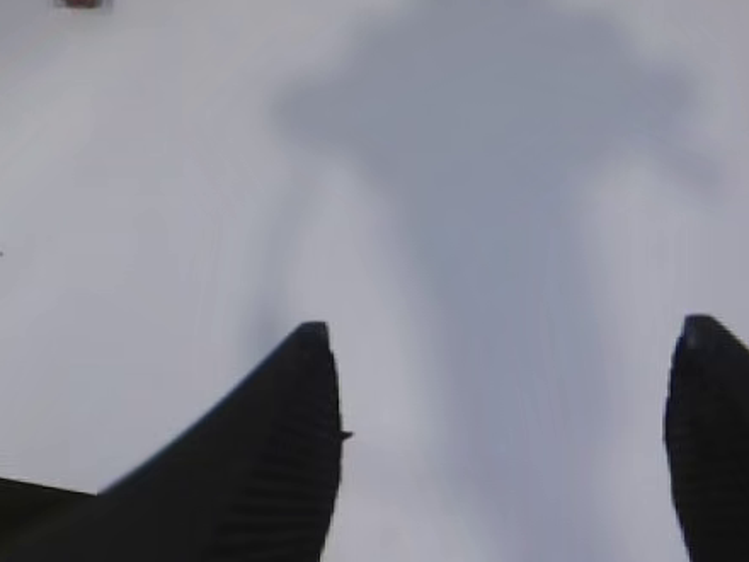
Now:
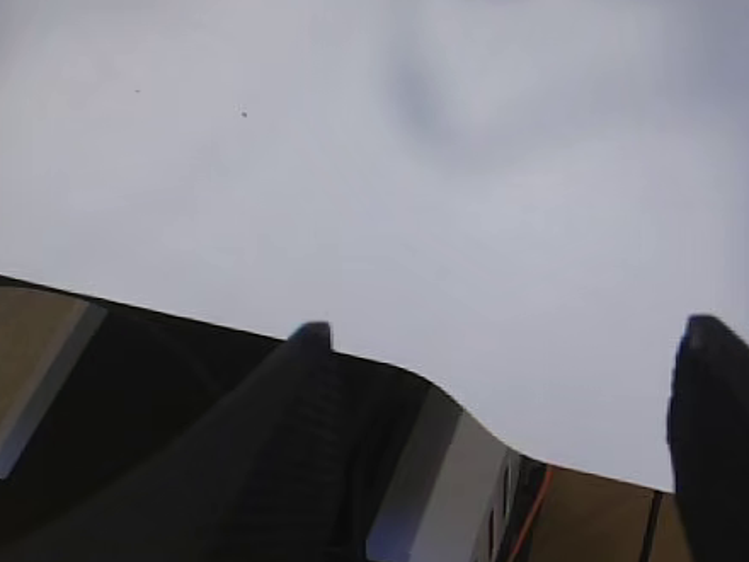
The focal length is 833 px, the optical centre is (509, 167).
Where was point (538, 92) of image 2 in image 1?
[277, 228]
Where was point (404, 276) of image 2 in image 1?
[145, 404]
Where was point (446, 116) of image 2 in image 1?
[195, 250]
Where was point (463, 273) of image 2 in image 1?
[204, 397]
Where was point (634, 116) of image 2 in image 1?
[358, 247]
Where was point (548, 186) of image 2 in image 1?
[285, 310]
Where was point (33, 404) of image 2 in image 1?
out of view
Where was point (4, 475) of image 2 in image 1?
out of view
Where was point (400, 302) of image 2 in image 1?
[140, 430]
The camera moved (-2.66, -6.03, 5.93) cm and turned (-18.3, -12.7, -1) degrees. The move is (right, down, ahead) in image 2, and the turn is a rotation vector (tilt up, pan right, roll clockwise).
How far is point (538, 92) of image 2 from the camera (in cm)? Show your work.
Match in image 1: (277, 228)
Lens distortion: small
Without the rotation = (277, 228) rotated by (18.3, 12.7, 1) degrees = (466, -43)
Disparity in y = -43 − 92 = -135 px
Pixels from centre = -43 − 167 = -210 px
Depth = (focal length × move down − pixels from centre × move ahead) / disparity = (833 × (-6.03) − (-210) × 5.93) / (-135) = (-5022.99 − (-1245.3)) / (-135) = -3777.69 / (-135) = 28.0 cm
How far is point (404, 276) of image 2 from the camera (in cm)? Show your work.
Match in image 1: (145, 404)
Lens distortion: small
Without the rotation = (145, 404) rotated by (18.3, 12.7, 1) degrees = (357, 120)
Disparity in y = 120 − 276 = -156 px
Pixels from centre = 120 − 167 = -47 px
Depth = (focal length × move down − pixels from centre × move ahead) / disparity = (833 × (-6.03) − (-47) × 5.93) / (-156) = (-5022.99 − (-278.71)) / (-156) = -4744.28 / (-156) = 30.4 cm
